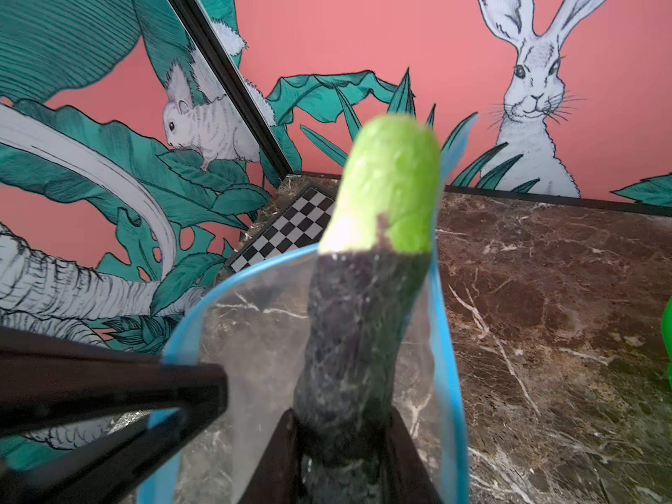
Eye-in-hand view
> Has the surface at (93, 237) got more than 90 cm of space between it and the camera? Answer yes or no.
no
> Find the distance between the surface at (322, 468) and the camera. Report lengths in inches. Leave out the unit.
3.0
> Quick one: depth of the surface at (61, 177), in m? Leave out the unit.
0.425
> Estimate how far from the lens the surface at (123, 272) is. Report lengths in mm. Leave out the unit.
513
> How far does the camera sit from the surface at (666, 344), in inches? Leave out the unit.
9.4
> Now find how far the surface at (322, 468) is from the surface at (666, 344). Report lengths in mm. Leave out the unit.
330
